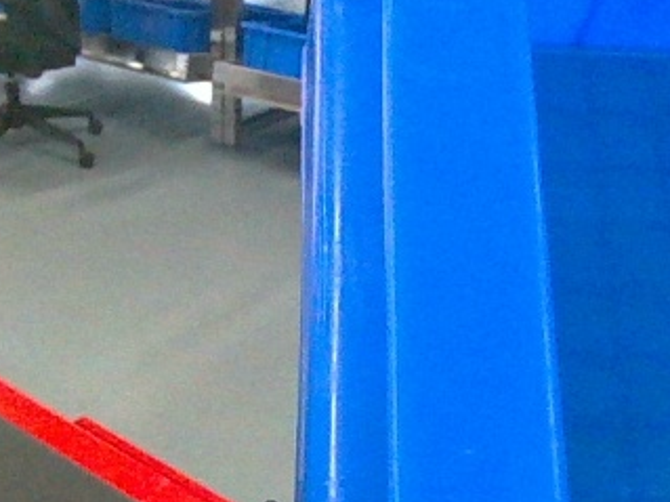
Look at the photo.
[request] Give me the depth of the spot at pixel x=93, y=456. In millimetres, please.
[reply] 533
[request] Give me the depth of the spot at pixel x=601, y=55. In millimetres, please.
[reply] 292
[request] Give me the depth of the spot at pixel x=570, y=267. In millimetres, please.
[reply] 267
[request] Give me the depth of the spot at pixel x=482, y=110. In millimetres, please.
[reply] 87
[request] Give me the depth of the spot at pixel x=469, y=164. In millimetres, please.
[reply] 84
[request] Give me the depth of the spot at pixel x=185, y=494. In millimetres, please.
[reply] 511
